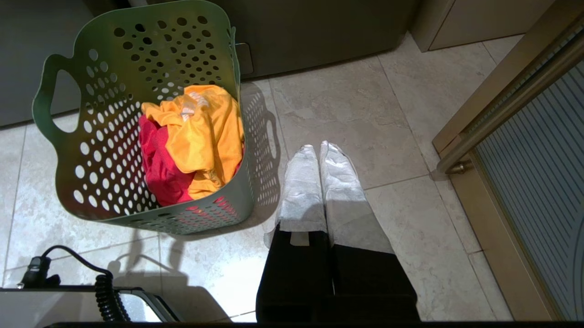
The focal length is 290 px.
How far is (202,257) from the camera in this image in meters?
0.646

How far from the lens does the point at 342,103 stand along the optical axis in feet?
2.672

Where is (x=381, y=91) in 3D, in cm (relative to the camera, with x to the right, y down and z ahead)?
(23.6, -20.2, 82.9)

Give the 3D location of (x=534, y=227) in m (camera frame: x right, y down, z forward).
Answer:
(0.432, 0.115, 0.540)

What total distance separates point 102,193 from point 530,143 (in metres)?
0.719

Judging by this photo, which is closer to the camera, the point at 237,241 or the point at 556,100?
the point at 556,100

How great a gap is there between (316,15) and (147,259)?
2.174ft

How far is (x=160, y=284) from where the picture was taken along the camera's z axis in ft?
2.054

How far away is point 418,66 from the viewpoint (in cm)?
86.1

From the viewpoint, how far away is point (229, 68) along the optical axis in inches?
26.15

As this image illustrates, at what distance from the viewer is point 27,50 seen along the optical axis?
0.605m

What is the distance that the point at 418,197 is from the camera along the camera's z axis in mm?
727

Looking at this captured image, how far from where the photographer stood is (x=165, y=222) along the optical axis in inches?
18.41

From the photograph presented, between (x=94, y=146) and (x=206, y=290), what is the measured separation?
355 millimetres

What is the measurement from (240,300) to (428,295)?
1.310 feet

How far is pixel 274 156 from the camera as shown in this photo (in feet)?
2.472

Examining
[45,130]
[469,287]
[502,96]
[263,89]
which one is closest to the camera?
[45,130]

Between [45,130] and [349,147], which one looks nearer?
[45,130]

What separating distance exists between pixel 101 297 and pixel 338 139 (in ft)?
1.923

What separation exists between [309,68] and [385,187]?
1.313 ft

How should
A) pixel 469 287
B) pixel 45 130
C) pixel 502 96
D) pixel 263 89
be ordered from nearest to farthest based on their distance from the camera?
pixel 45 130 < pixel 502 96 < pixel 469 287 < pixel 263 89

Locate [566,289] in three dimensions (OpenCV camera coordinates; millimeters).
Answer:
(454, 212, 504)

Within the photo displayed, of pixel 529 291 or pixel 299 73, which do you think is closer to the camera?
pixel 529 291
